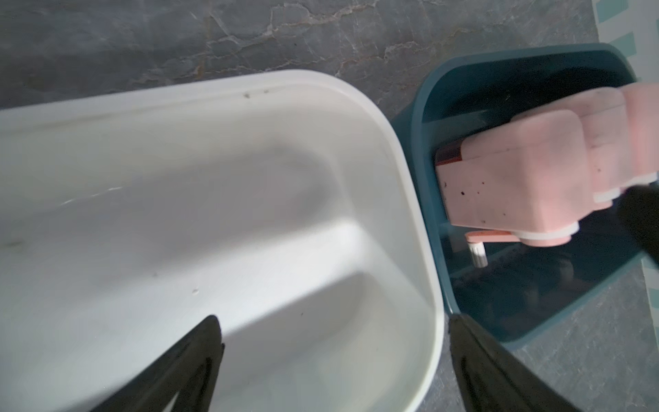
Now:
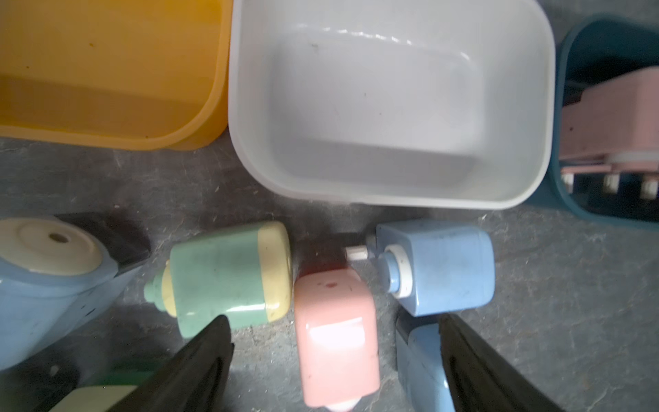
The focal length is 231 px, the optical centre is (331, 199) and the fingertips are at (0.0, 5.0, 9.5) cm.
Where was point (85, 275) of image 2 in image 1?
out of view
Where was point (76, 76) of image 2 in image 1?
out of view
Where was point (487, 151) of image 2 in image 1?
[373, 265]
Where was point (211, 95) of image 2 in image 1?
out of view
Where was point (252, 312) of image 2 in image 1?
out of view
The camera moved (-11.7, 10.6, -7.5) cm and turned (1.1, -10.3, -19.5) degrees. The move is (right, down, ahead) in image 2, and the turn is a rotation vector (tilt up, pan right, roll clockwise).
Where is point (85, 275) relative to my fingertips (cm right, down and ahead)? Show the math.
Same point in image 1: out of view, so can't triangulate
Depth ≈ 13.3 cm
Right of the camera ≈ -14.3 cm
Down from the camera ≈ 4.1 cm
From the fingertips = (right, down, depth) − fingertips = (-14.3, 4.1, 13.3) − (0.0, 5.0, 9.5) = (-14.3, -0.9, 3.8) cm
Would closing now pinch that exact spot? no
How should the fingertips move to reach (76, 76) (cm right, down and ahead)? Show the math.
Same point in image 1: out of view, so can't triangulate
Depth ≈ 18.4 cm
Right of the camera ≈ -20.5 cm
Down from the camera ≈ -9.2 cm
From the fingertips = (right, down, depth) − fingertips = (-20.5, -9.2, 18.4) − (0.0, 5.0, 9.5) = (-20.5, -14.2, 8.9) cm
Would closing now pinch that exact spot? no
